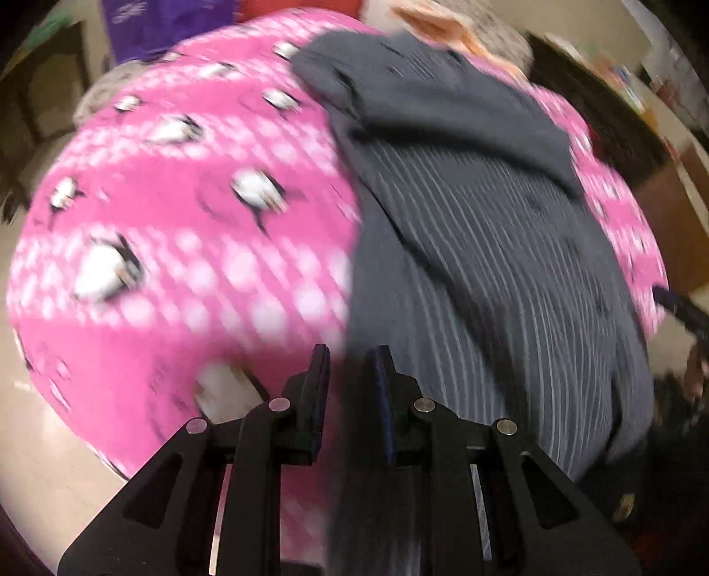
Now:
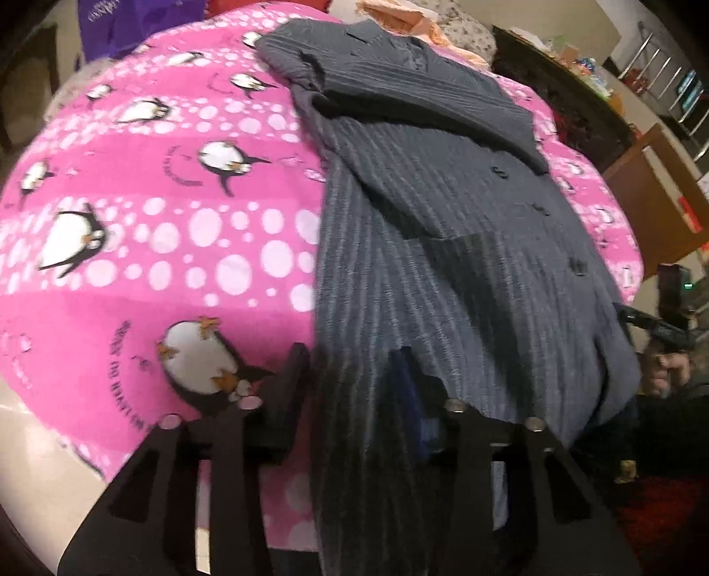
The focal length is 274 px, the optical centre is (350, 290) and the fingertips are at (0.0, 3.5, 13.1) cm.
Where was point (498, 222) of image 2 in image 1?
[526, 258]
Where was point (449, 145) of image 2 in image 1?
[483, 171]
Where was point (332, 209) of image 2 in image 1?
[364, 248]
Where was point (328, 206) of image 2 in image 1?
[360, 245]
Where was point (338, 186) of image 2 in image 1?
[370, 223]
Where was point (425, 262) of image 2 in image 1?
[449, 307]
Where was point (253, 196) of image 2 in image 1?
[287, 234]
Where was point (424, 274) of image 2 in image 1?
[447, 320]
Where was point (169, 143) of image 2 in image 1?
[202, 169]
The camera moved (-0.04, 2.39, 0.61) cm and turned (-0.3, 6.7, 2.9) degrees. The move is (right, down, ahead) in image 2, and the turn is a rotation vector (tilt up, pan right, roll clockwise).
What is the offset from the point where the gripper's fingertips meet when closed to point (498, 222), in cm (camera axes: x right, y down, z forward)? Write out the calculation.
Same point in image 1: (526, 258)
Lens distortion: too large to triangulate
Depth ≈ 17.3 cm
Right of the camera ≈ 10.7 cm
Down from the camera ≈ -4.9 cm
From the fingertips = (right, down, depth) − fingertips = (10.7, -4.9, 17.3) − (0.0, 3.5, 13.1) = (10.7, -8.4, 4.2) cm
Between the fingers? no
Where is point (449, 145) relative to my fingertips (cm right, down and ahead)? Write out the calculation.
Same point in image 1: (483, 171)
Lens distortion: too large to triangulate
Depth ≈ 23.7 cm
Right of the camera ≈ 10.0 cm
Down from the camera ≈ -14.7 cm
From the fingertips = (right, down, depth) − fingertips = (10.0, -14.7, 23.7) − (0.0, 3.5, 13.1) = (10.0, -18.2, 10.6) cm
Between the fingers? no
